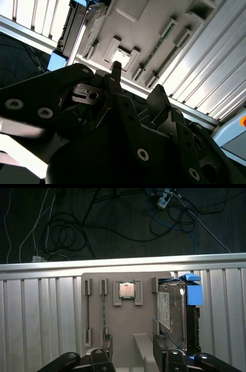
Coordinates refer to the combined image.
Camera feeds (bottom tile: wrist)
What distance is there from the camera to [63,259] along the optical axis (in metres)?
1.174

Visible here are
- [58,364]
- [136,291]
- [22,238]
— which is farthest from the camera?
[22,238]

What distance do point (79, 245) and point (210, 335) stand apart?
3.494 ft

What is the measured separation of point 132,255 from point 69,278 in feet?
2.891

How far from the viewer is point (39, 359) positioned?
34.1 centimetres

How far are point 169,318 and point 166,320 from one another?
0.015 m

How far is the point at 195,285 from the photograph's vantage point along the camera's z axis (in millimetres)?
199

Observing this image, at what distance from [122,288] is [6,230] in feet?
4.347

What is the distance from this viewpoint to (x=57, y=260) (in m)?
1.174

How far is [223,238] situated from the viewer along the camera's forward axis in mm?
1218

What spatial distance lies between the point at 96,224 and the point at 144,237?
1.283ft

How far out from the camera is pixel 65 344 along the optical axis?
345mm

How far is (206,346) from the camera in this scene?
0.356m

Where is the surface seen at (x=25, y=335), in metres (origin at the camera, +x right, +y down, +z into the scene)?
(-0.222, 0.123, 0.342)

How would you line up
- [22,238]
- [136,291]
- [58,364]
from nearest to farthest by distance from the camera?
1. [58,364]
2. [136,291]
3. [22,238]

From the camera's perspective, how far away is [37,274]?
1.141 feet

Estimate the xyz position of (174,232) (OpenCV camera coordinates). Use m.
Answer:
(0.409, -0.392, 1.205)

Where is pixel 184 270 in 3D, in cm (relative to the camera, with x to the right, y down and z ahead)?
(14.6, -2.8, 36.2)

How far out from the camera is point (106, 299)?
34.5 cm

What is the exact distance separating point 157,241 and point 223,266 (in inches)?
34.69

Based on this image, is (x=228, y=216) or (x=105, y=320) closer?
(x=105, y=320)

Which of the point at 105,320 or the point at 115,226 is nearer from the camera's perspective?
the point at 105,320

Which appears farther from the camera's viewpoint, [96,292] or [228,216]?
[228,216]
